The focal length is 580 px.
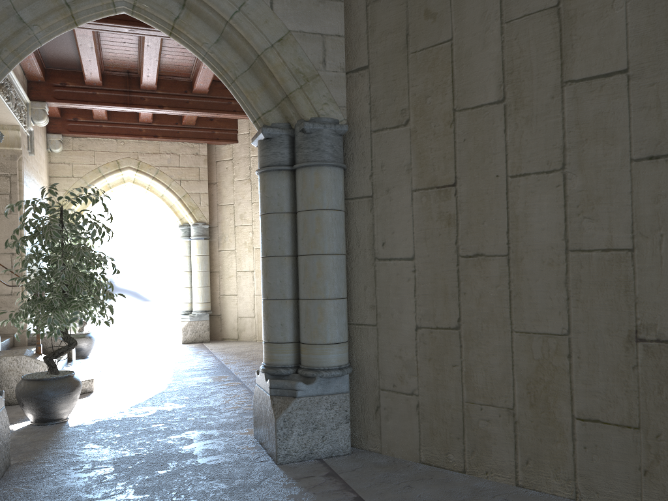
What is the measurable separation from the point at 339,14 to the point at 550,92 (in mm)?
1256

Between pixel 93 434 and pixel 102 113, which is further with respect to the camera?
pixel 102 113

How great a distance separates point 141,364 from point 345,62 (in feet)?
14.9

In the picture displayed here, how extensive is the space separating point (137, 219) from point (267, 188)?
7.53 meters

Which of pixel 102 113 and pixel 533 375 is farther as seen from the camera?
pixel 102 113

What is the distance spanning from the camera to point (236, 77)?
303 centimetres

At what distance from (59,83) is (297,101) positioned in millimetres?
4647

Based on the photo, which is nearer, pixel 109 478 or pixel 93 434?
pixel 109 478

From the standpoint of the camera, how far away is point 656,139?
2137 millimetres

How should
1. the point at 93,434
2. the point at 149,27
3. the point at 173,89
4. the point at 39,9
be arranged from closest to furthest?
the point at 39,9 → the point at 93,434 → the point at 149,27 → the point at 173,89

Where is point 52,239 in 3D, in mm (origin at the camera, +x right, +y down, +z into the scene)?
(-1829, -249, 3755)

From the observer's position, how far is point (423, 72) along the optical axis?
282cm

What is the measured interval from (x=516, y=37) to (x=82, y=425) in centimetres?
343

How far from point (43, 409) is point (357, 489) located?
7.70 ft

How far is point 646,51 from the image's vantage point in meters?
2.16

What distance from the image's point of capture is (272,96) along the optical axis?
307 centimetres

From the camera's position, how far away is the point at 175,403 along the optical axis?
440cm

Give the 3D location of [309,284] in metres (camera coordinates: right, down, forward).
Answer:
(-0.13, 0.03, 3.01)

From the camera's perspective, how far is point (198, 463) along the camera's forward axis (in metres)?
2.96

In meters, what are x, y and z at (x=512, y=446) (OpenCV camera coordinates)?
(0.79, 0.74, 2.54)

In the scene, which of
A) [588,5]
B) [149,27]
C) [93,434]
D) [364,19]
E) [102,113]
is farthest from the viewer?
[102,113]

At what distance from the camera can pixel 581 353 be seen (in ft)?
7.67

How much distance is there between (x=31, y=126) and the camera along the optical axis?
6.22 metres
